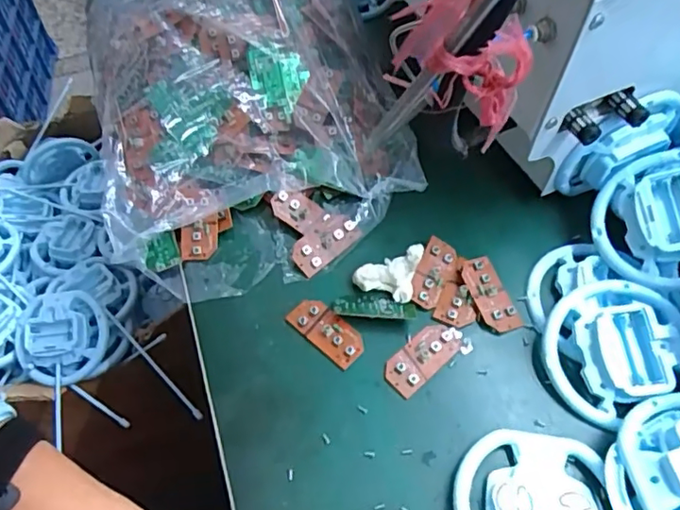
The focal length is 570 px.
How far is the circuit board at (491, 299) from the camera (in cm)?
43.7
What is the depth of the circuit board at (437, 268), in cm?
45.0
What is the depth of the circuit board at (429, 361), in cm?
41.5
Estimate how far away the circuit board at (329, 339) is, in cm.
42.8
